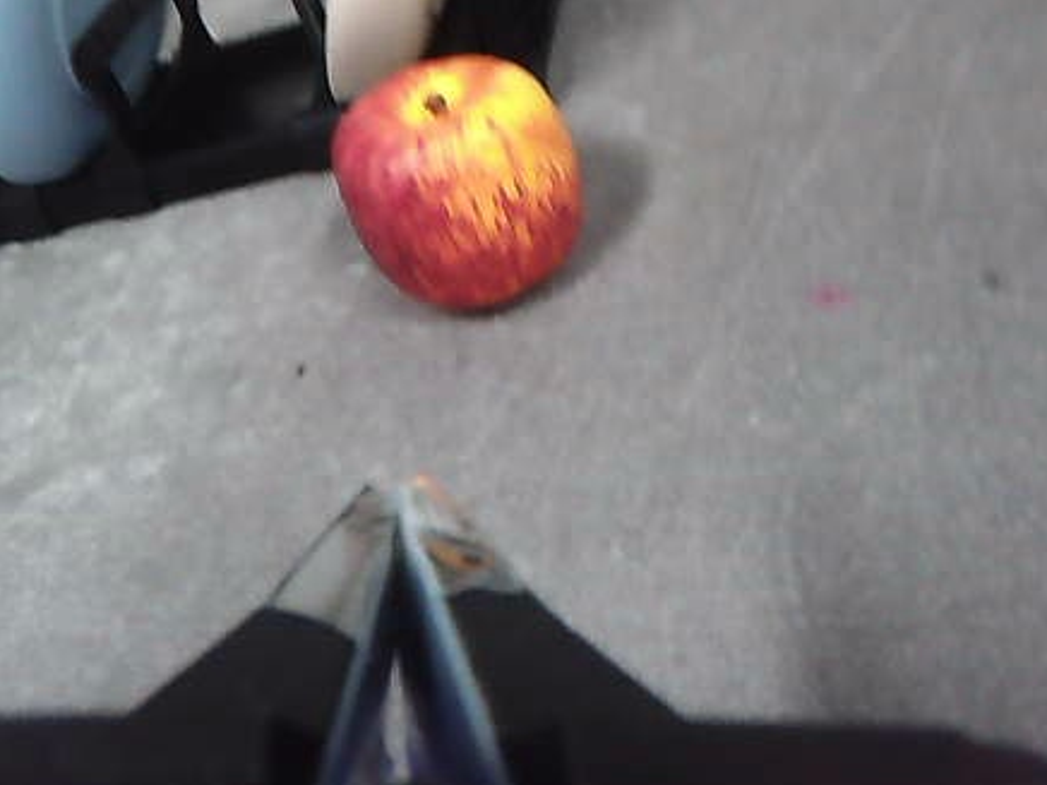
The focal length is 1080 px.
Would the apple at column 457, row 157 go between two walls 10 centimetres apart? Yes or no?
Yes

